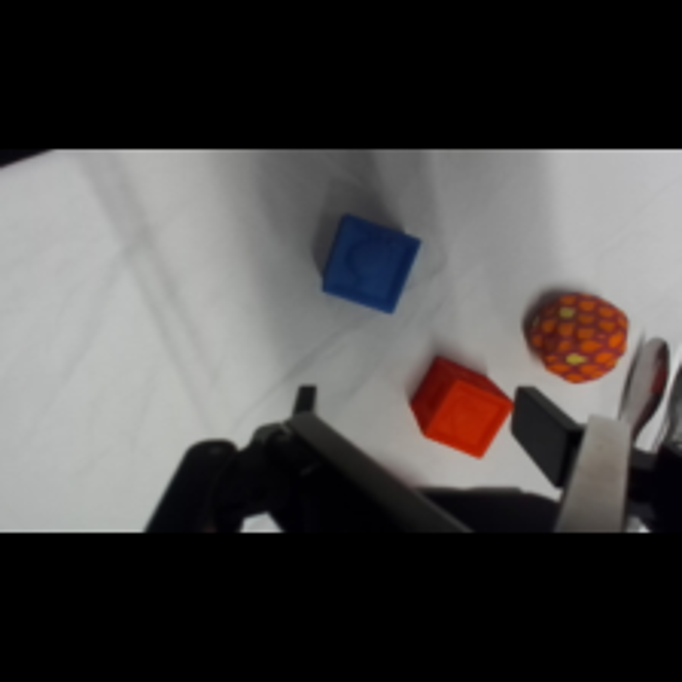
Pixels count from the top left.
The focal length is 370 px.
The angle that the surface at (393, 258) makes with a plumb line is 87°.
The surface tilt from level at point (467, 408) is 2°.
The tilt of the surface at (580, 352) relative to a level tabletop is 30°.
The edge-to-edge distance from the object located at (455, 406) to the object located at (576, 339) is 0.041 meters.
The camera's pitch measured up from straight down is 16°.
